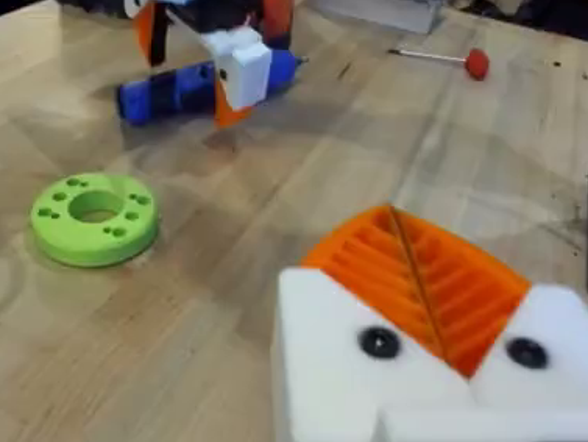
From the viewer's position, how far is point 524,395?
10.8 centimetres

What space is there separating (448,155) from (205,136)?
0.777 ft

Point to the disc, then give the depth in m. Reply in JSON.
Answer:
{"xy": [95, 216], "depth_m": 0.419}

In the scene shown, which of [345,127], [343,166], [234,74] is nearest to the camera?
[234,74]

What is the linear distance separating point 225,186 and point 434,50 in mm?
440

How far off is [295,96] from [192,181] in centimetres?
19.8

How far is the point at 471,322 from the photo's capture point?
13.4 centimetres

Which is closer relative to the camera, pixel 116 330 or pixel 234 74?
pixel 116 330

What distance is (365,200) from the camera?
0.49 meters

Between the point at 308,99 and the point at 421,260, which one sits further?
the point at 308,99

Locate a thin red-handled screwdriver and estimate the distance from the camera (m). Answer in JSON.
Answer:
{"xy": [443, 60], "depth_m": 0.751}

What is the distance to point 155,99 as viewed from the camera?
523 mm

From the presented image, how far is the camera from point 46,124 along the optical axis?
512 millimetres

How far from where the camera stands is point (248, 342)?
353 mm

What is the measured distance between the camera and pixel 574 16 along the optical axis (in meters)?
1.43

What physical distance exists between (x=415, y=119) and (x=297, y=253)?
264 millimetres

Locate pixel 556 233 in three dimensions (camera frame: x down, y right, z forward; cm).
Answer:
(1.0, 21.7, 48.9)

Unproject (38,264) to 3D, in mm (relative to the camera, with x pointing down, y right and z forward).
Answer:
(30, -175, 377)

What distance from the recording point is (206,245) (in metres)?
0.41
